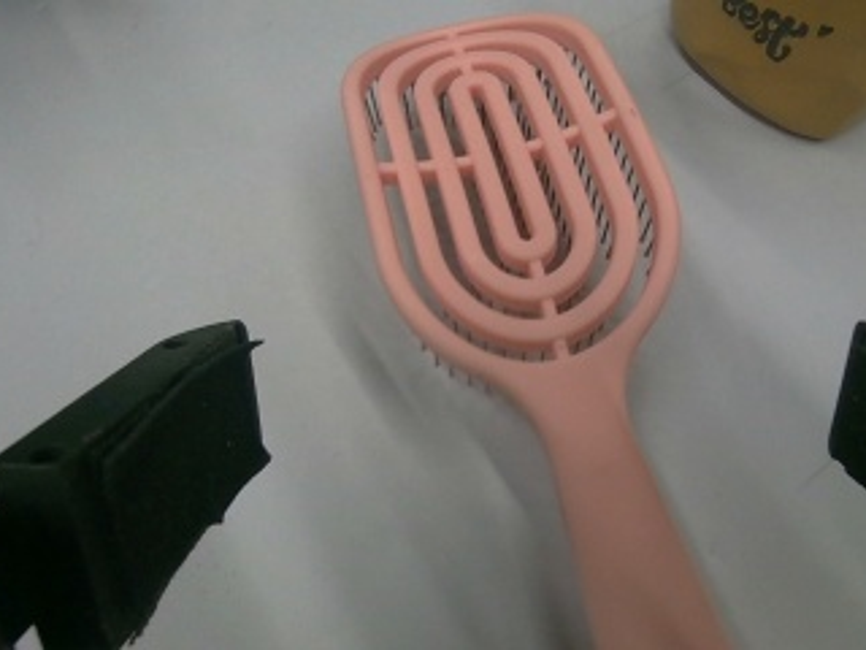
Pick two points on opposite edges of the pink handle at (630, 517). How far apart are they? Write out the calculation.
Physical size ≈ 2.1 cm
Endpoints: (571, 542), (664, 504)
Size in pixels = √((664 - 571)² + (542 - 504)²) = 100 px
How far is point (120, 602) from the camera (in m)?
0.062
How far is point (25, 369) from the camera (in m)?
0.159
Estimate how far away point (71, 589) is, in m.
0.059
